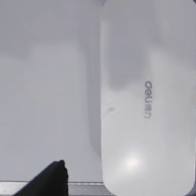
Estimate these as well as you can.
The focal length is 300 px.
Along the gripper's own axes, the white eraser at 150,94 is offset from the fingertips by 0.9 cm right, 0.7 cm up and 8.0 cm forward.
